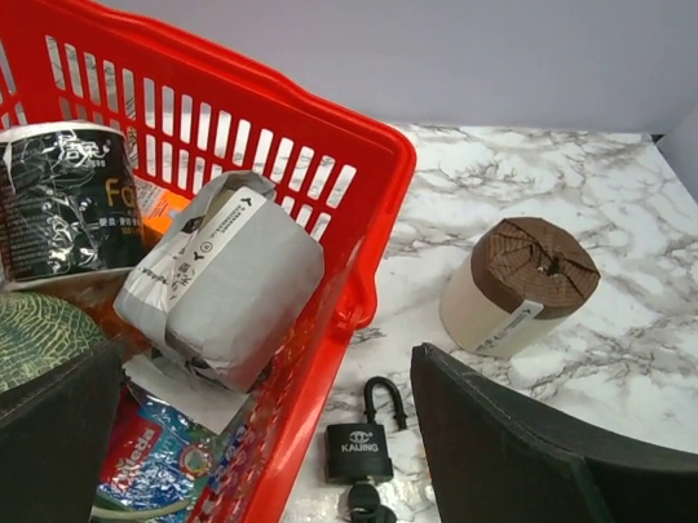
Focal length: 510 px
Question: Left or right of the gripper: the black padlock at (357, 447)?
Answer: Hmm, right.

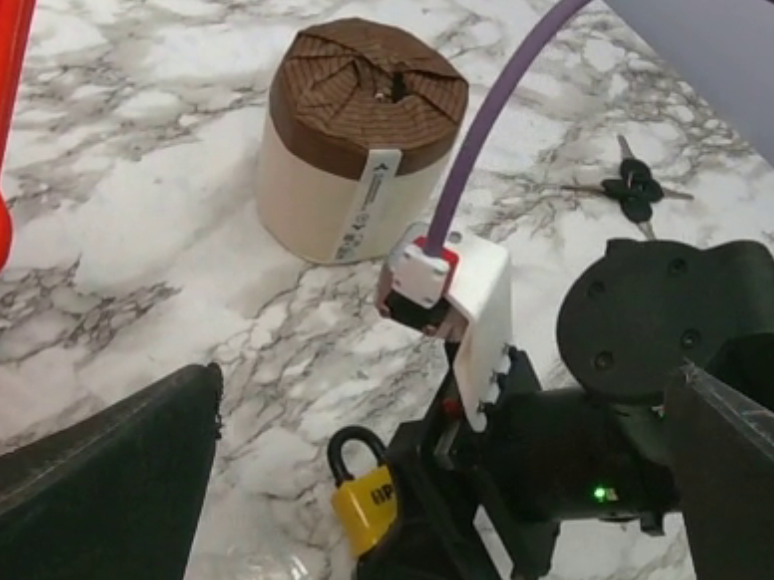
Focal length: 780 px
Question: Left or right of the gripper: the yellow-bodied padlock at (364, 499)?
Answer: Hmm, left.

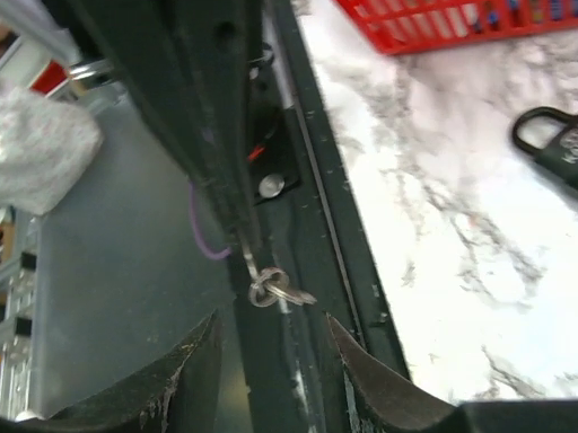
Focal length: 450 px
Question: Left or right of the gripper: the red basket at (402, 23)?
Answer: Hmm, right.

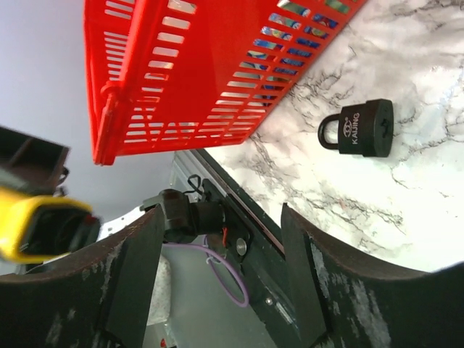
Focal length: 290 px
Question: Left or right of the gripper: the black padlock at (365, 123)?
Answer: Hmm, right.

